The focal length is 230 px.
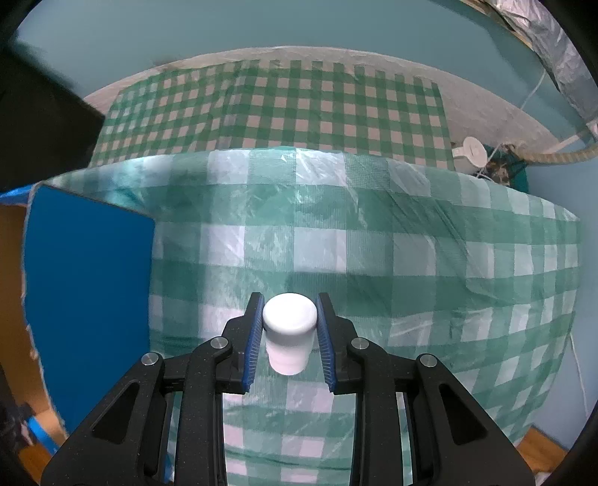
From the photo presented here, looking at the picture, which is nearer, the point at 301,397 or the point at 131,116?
the point at 301,397

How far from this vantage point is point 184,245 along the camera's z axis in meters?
0.162

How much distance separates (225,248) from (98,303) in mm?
99

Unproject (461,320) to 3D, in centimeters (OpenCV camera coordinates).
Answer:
(13.8, 6.3, 13.9)

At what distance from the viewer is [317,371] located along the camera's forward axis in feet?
0.484

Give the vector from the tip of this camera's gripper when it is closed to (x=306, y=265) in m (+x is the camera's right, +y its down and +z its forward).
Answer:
(0.010, -0.021, 0.025)

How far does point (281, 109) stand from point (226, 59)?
28.5 cm

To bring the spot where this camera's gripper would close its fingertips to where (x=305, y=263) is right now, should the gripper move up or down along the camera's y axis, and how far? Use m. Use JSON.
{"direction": "up", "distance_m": 0.023}

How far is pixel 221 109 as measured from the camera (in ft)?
1.720

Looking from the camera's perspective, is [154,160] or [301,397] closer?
[301,397]

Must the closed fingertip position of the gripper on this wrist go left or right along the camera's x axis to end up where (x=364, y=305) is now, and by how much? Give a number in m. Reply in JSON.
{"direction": "right", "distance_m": 0.050}

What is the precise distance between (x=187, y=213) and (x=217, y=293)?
65mm

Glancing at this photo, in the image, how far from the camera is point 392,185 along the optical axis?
0.151 meters

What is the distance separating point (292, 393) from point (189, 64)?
2.837 ft

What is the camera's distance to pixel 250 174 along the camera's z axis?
160mm

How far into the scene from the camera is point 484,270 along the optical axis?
0.140 metres

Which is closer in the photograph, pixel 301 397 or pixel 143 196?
pixel 301 397

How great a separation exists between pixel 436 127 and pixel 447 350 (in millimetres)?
583

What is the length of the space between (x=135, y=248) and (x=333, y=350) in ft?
0.494

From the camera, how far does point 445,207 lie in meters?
0.147

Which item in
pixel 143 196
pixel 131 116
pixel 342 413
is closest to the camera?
pixel 342 413

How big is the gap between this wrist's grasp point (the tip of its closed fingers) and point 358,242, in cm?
6.2

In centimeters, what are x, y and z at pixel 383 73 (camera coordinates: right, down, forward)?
(27.0, -48.6, 49.2)

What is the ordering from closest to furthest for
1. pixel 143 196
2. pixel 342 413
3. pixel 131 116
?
pixel 342 413
pixel 143 196
pixel 131 116

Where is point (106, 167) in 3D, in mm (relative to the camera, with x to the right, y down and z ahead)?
(-192, -78, 175)

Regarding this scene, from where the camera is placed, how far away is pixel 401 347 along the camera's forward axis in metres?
0.143

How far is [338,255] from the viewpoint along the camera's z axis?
0.152m
